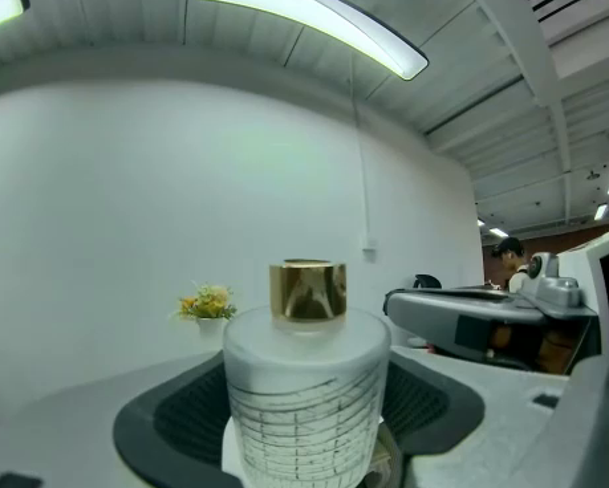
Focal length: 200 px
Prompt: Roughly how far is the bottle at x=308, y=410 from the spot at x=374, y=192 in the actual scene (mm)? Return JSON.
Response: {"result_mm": 1328}

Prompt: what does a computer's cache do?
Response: It keeps frequently used data close at hand so it can be read faster.

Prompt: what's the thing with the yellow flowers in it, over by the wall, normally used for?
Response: Holding flowers or a plant

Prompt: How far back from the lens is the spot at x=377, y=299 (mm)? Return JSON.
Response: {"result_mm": 1071}

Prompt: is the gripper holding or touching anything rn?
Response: It looks like it's holding a frosted container with a shiny gold top between its black fingers.

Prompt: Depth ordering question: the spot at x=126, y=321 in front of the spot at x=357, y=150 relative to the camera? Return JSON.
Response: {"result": true}

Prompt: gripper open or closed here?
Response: Partly open, fingers apart

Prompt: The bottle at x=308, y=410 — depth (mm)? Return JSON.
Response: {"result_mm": 54}

